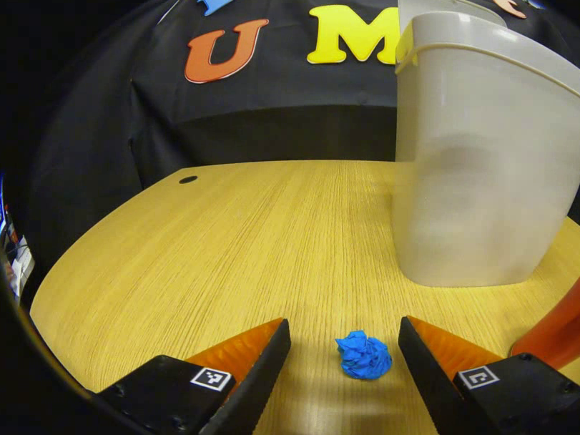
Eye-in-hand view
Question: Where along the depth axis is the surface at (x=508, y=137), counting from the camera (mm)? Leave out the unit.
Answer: 98

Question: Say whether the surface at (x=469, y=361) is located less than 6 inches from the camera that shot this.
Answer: yes

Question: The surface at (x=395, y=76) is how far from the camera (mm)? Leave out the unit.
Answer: 481

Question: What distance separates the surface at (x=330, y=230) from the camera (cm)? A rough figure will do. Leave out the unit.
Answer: 31

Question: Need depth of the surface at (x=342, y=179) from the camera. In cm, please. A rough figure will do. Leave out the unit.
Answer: 49

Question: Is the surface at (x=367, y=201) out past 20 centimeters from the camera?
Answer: yes

